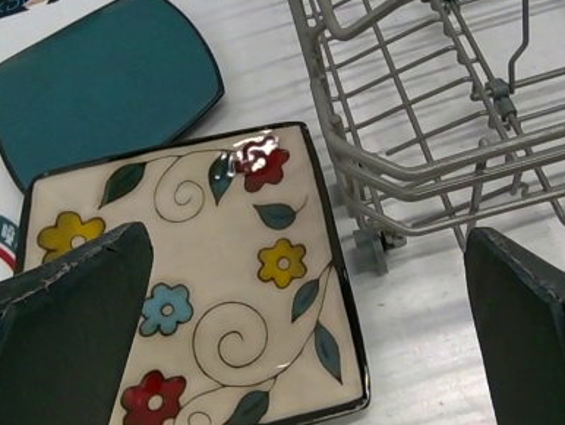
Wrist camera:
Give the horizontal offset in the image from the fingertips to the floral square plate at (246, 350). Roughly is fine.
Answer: Just about 4 centimeters left.
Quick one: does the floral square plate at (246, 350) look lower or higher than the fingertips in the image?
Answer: In the image, the floral square plate at (246, 350) appears lower than the fingertips.
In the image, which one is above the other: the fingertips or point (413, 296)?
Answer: In the image, the fingertips are above point (413, 296).
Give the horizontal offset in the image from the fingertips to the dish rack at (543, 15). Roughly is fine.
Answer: Just about 18 centimeters right.
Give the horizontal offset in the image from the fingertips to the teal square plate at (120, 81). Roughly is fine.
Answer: Just about 17 centimeters left.
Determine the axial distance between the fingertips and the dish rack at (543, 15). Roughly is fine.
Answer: Approx. 31 centimeters.
